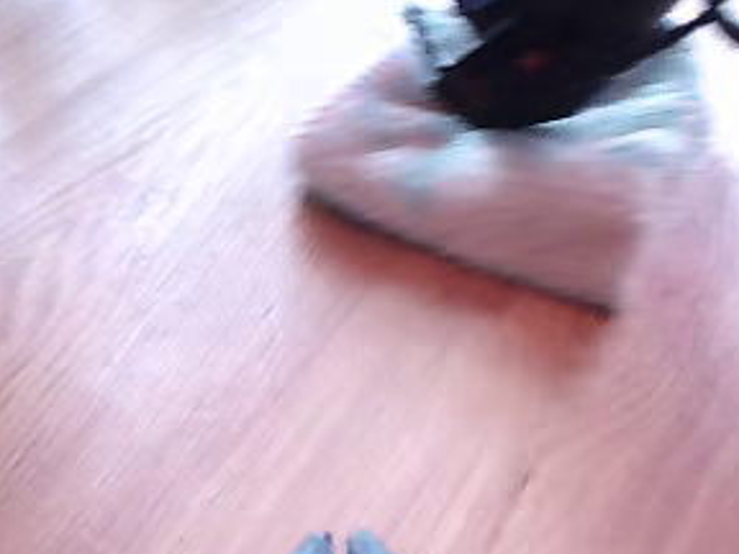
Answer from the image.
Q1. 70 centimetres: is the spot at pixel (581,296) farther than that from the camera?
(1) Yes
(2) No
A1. 2

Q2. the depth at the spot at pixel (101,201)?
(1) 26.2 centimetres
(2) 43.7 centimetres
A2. 2

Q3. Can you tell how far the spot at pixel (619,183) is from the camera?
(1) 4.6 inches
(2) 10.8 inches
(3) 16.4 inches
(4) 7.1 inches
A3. 3

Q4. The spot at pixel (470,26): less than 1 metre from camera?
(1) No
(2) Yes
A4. 2

